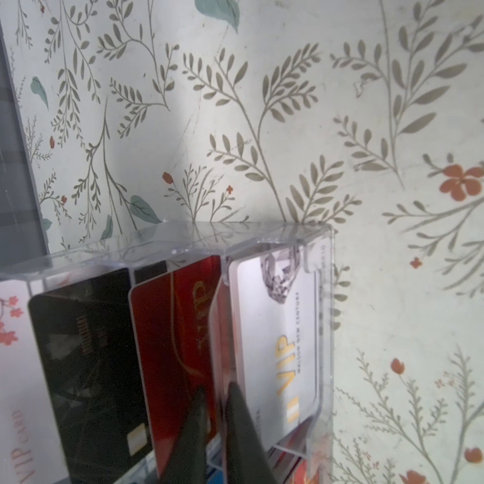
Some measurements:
Vertical offset of the white VIP card at (x=274, y=291) w.r.t. gripper axis, end-effector frame. [inches] Just the number. Use signs: + is up.
1.0
the move, not forward, that aims the claw at the red card at (x=172, y=299) (inches)? Just the number. Count right and up as positive.
-0.6, 0.8
Along the approach axis only, how far from the fingertips to the red card at (x=172, y=299) (inches)? Just the number.
0.9
How far to the side of the end effector does the white VIP card at (x=274, y=291) lie (inches)? Just the number. Positive means right.
0.9
